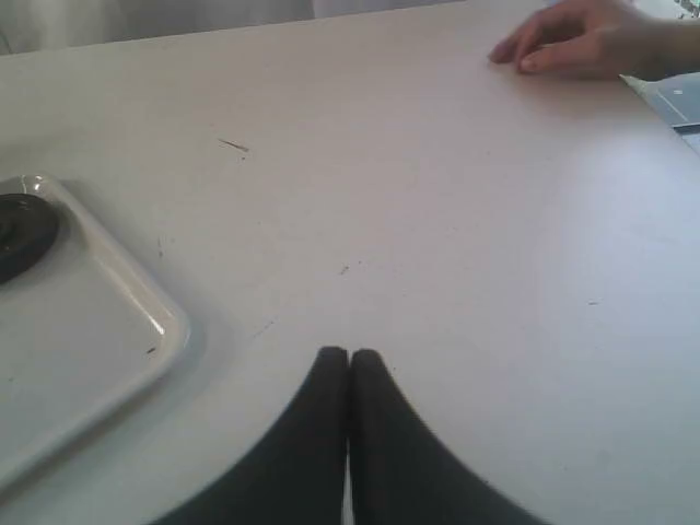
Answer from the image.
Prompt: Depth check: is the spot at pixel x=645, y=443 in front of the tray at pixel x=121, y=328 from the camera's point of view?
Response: Yes.

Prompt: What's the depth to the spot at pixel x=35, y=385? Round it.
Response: 28 centimetres.

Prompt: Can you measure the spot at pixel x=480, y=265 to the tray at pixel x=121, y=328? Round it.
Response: 21 centimetres.

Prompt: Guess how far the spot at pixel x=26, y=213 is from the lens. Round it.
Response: 37 centimetres.

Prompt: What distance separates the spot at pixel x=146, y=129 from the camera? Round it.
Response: 47 centimetres.

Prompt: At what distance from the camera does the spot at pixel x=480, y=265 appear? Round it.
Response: 31 centimetres.

